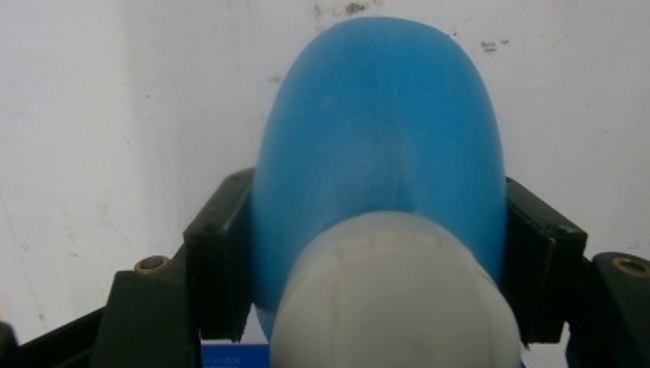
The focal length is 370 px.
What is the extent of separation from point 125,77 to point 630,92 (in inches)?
11.88

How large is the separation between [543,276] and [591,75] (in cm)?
19.6

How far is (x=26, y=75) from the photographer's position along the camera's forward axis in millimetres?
225

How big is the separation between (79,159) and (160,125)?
0.197 ft

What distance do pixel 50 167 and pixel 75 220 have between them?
3.8 centimetres

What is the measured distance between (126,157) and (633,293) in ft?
0.825

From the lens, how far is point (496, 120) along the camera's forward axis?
21.0cm

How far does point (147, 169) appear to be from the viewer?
237 mm

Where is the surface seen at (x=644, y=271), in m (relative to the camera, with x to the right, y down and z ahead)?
(0.060, 0.016, 0.068)

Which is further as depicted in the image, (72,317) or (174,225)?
(72,317)

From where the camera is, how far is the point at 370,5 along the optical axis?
0.207 meters

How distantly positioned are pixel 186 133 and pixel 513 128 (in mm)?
200

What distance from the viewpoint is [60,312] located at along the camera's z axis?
0.876 feet

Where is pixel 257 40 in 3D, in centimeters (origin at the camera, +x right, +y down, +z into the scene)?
(-3.9, -8.3, 21.4)

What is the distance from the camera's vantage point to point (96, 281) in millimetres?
259

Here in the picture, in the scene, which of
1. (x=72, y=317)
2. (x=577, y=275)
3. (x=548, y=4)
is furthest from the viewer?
(x=72, y=317)

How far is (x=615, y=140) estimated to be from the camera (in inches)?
8.70

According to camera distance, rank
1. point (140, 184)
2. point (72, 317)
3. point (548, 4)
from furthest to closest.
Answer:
point (72, 317) → point (140, 184) → point (548, 4)

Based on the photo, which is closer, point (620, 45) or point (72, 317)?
point (620, 45)

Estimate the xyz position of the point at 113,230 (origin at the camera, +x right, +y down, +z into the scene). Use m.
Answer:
(-0.142, 0.031, 0.249)

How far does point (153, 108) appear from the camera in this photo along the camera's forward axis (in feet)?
0.744

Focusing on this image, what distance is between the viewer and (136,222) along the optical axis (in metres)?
0.246

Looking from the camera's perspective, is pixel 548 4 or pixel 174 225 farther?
pixel 174 225
